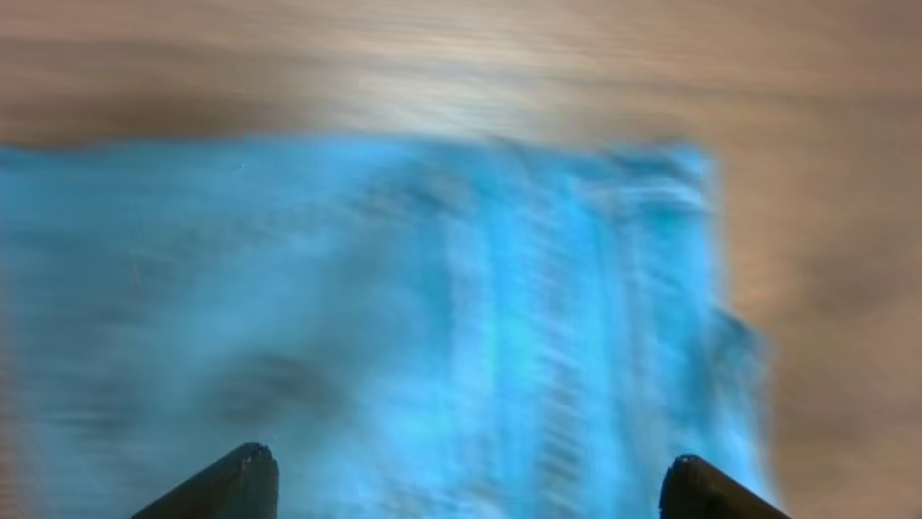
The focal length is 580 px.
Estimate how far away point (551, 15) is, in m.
0.275
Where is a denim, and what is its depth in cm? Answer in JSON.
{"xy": [420, 308], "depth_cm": 27.5}
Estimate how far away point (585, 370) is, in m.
0.303
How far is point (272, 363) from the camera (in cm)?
26.0
